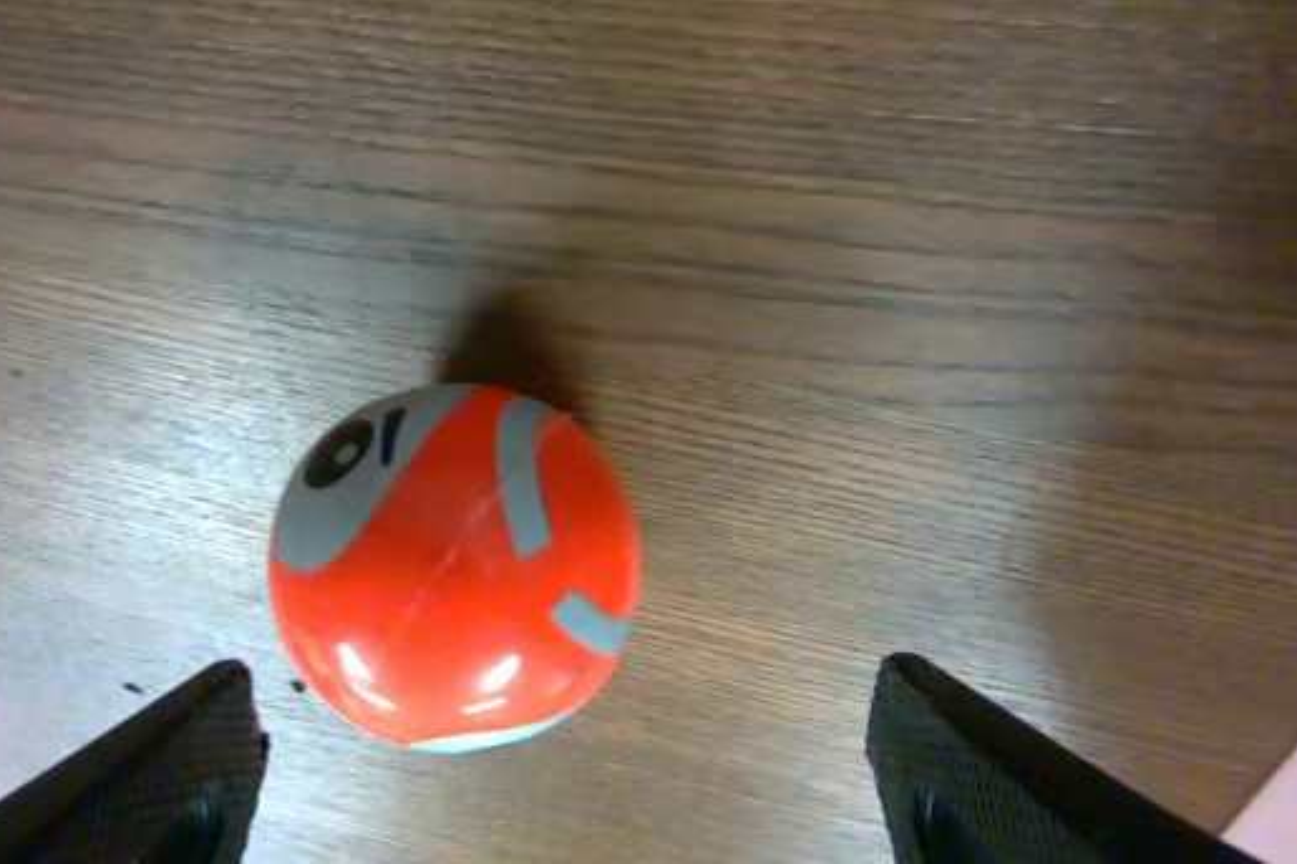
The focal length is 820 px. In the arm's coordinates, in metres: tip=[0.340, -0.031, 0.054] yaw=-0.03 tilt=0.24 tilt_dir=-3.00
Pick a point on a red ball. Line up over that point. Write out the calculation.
Red ball: pixel (457, 527)
Where the gripper would land: (618, 535)
Offset right in the picture ≈ -0.021 m
Offset up in the picture ≈ 0.006 m
Picture right, in the arm's axes = (cos(yaw), sin(yaw)) = (cos(-0.03), sin(-0.03)) = (1.000, -0.030)
Picture up, in the arm's axes = (-sin(yaw), cos(yaw)) = (0.030, 1.000)
Move = offset right × picture right + offset up × picture up = -0.021 × (1.000, -0.030) + 0.006 × (0.030, 1.000) = (-0.021, 0.007) m
Goal = tip + move = (0.340, -0.031) + (-0.021, 0.007) = (0.319, -0.024) m
Distance to move = √((-0.021)² + 0.007²) = 0.022 m
Lined up to begin with (within 0.02 m)? 0.022 ≥ 0.02, so no
